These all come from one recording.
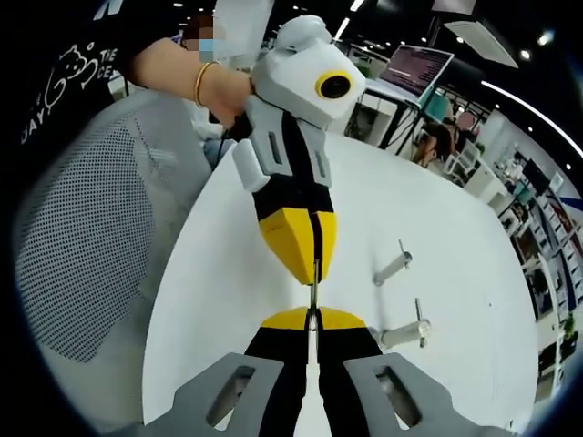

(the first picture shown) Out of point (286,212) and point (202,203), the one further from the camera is point (202,203).
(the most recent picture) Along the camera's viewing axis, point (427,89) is 39.0cm out.
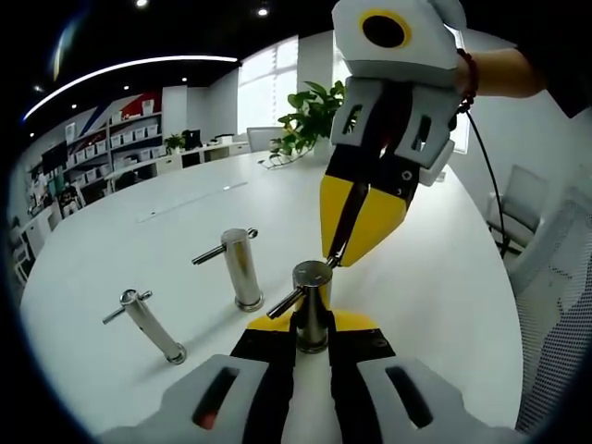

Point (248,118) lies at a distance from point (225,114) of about 96.8cm.
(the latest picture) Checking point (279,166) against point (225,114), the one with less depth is point (279,166).
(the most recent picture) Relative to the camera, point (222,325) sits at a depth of 12.9cm.
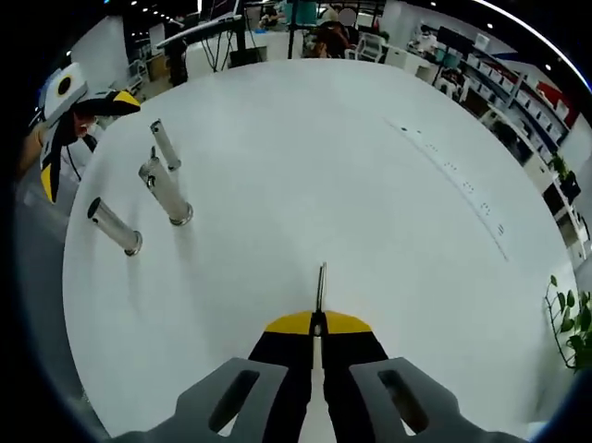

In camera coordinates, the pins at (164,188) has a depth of 11.4cm.
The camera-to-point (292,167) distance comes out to 19.6cm.
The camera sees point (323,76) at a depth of 37.8cm.
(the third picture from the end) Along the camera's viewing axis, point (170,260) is 17.6cm out.
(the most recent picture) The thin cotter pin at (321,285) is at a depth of 13.8cm.
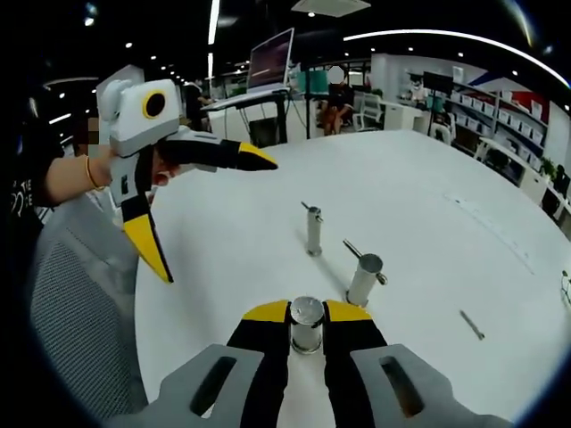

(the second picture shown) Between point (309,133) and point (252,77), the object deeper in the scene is point (252,77).
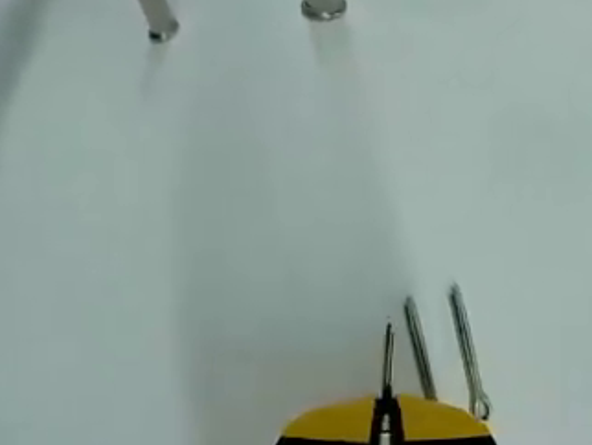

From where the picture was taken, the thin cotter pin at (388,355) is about 12.9cm away.
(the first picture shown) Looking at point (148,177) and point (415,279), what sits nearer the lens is point (148,177).
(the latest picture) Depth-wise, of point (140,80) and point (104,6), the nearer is point (140,80).
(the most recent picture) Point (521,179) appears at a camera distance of 15.1cm.
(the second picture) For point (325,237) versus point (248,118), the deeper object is point (248,118).
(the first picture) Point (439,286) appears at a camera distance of 25.0cm.
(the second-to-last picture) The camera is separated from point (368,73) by 412.9cm.
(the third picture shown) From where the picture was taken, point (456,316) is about 12.8cm away.
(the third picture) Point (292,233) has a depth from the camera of 15.8cm.
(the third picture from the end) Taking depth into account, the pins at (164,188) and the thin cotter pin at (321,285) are 13.8cm apart.
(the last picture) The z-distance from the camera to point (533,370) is 12.2cm.
